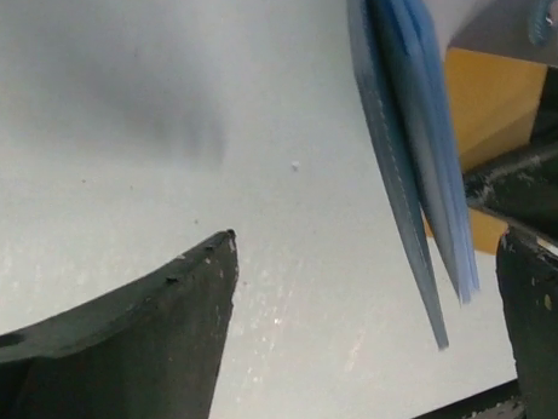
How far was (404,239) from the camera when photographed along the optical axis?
0.225 meters

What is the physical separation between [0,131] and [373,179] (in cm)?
12.2

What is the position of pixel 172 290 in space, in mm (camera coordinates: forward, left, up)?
(107, 20, -15)

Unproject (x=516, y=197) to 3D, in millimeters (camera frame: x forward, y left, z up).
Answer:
(184, -89, 4)

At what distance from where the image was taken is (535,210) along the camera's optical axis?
7.17 inches

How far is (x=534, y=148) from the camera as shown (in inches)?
6.78

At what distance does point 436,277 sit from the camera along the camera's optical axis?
26.2 cm

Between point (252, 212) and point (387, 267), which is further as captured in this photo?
point (387, 267)

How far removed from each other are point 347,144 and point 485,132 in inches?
2.06

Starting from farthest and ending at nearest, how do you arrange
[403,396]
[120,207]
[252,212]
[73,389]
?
[403,396] → [252,212] → [120,207] → [73,389]

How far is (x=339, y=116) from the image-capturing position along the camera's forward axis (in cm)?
17.7

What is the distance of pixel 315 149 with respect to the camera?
180 millimetres

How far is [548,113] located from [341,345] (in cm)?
14.2

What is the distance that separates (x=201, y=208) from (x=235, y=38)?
0.179ft

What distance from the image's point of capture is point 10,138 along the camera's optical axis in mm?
135

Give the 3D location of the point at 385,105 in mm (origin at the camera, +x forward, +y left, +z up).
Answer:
(171, -36, 35)

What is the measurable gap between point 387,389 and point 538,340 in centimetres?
20.9

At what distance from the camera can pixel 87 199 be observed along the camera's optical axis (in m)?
0.152

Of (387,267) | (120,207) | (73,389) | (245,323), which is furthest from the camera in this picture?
(387,267)

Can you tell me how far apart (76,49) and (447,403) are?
0.325 meters

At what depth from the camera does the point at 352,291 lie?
23.2cm

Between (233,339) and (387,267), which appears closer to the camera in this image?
(233,339)
